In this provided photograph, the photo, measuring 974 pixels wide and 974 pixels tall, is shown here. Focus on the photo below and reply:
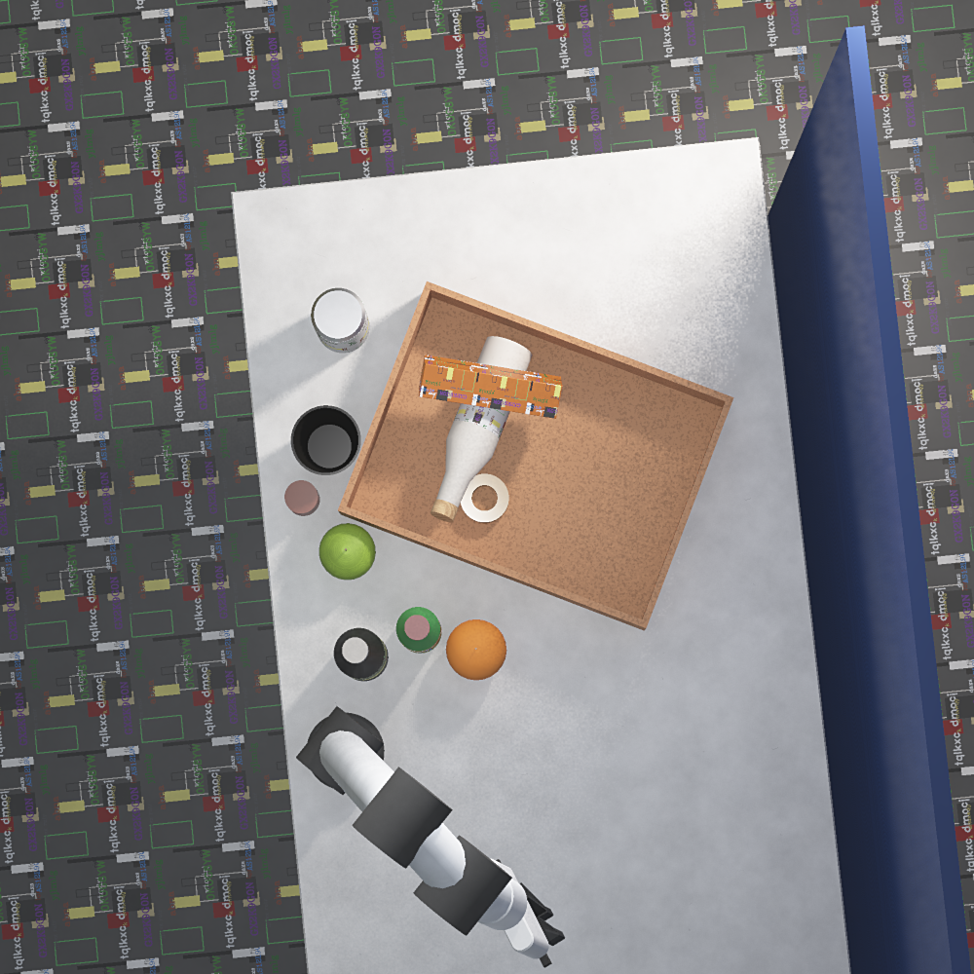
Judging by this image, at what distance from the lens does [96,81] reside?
542.4cm

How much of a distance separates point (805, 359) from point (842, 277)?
61.5 centimetres

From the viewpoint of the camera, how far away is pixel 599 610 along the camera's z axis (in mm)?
4396

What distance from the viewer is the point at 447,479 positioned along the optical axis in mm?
4407

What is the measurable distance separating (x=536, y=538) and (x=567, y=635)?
0.126m

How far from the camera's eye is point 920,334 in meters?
5.378

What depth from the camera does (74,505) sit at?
5374mm

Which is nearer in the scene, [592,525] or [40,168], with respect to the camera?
[592,525]

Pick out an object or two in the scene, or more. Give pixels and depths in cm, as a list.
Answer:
- bottle (475, 431): 440.5 cm
- cylinder (302, 498): 444.0 cm

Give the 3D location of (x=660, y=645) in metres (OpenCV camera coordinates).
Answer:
(0.213, 0.194, 4.466)

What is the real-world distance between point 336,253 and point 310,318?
0.088 metres

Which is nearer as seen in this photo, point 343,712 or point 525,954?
point 525,954

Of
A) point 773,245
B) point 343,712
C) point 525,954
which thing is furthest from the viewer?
point 773,245

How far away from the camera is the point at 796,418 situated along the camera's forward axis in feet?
16.780

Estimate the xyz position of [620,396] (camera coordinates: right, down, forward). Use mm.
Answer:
(165, -111, 4489)

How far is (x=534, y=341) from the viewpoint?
14.749 feet

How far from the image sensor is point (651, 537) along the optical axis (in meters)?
4.474

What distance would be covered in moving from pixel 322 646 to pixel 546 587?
293 millimetres
